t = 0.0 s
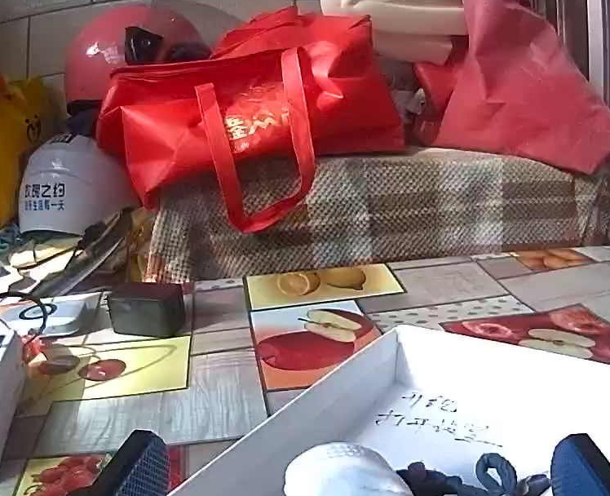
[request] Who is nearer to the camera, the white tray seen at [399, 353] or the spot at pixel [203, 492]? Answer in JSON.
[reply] {"answer": "spot at pixel [203, 492]"}
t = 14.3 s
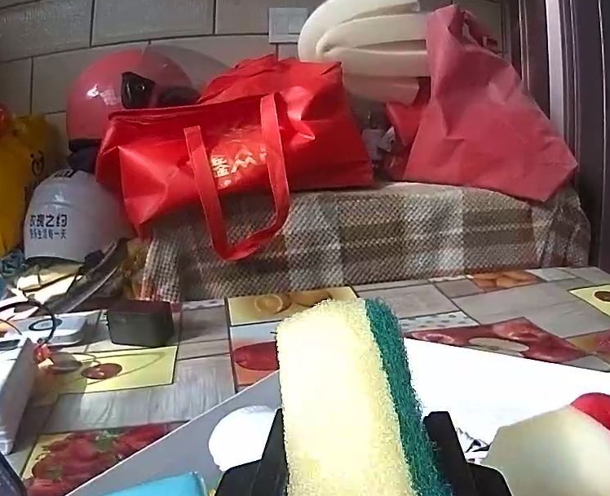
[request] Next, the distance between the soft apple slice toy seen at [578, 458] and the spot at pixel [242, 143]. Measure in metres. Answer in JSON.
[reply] {"answer_m": 0.626}
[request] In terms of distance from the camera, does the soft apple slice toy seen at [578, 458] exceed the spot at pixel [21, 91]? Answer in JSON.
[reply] {"answer": false}
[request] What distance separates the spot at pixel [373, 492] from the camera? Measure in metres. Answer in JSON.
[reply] {"answer_m": 0.083}
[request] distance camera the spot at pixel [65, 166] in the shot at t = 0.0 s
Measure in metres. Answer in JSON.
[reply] {"answer_m": 0.716}
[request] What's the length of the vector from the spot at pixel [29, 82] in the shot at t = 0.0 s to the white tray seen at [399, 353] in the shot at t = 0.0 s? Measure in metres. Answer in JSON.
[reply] {"answer_m": 0.838}
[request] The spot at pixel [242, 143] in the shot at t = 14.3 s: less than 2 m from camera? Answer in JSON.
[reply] {"answer": true}
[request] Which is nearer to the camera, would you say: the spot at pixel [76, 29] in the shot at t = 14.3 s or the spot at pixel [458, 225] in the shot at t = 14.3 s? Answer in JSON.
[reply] {"answer": "spot at pixel [458, 225] in the shot at t = 14.3 s"}
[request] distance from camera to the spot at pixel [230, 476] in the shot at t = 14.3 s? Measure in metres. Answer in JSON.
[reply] {"answer_m": 0.092}
